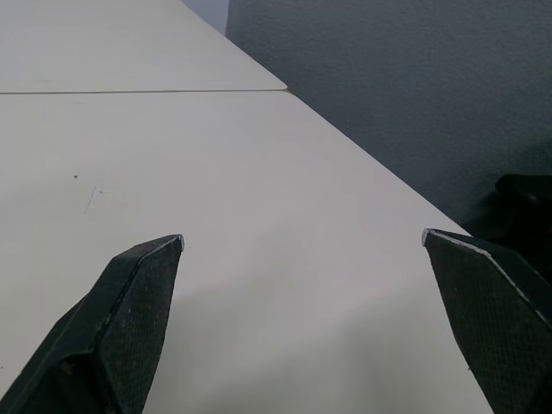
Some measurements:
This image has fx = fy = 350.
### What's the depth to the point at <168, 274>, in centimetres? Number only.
9.1

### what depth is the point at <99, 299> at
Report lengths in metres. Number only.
0.065

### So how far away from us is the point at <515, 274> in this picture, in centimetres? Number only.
6.8

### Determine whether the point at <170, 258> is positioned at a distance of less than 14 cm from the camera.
yes

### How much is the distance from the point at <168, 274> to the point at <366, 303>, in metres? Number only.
0.087

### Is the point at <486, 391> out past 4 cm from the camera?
yes

